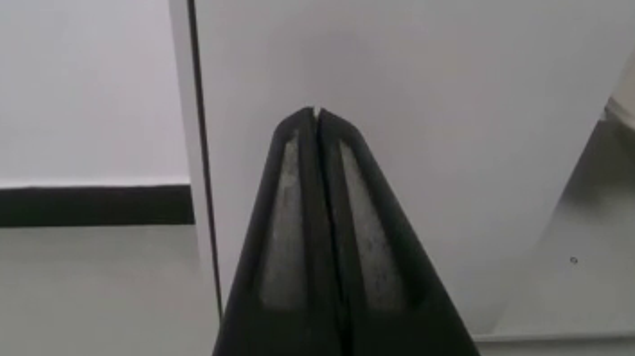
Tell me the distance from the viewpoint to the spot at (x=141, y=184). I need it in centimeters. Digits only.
75.7

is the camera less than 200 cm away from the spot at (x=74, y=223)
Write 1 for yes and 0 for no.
1

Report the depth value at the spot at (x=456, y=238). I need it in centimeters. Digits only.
44.6

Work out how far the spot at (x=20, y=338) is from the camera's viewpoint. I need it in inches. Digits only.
26.6

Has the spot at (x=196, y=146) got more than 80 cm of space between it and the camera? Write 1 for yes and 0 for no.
0

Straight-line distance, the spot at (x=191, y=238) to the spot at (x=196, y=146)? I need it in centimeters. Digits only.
47.6

